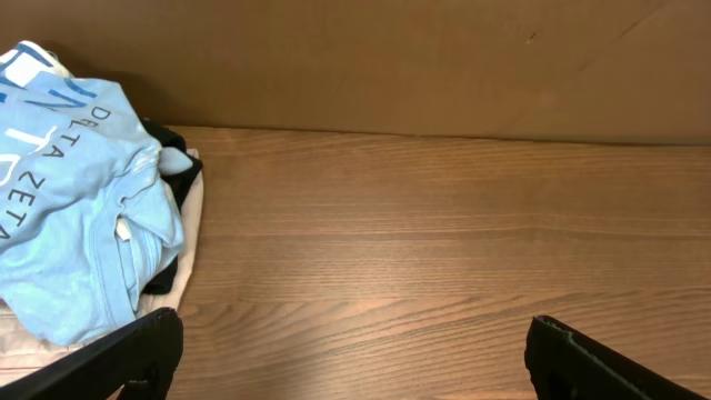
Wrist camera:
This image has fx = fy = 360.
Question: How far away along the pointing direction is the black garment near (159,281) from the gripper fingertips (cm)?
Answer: About 21.2cm.

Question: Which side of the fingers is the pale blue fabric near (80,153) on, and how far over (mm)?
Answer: Looks like 224mm left.

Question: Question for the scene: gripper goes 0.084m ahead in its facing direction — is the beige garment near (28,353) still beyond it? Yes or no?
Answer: yes

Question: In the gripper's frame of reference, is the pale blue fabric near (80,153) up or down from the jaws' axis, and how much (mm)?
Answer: You'd move 21mm down.

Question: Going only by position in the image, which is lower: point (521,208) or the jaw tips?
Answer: The jaw tips are lower in the image.

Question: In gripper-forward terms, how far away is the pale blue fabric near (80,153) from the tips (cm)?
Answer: 20.5cm more.

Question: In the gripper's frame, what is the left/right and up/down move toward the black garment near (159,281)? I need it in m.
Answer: Move the gripper 0.195m left and 0.156m down.

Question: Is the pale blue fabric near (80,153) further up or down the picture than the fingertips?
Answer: In the picture, the pale blue fabric near (80,153) appears further up.

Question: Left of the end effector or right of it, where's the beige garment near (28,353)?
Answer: I'm going with left.

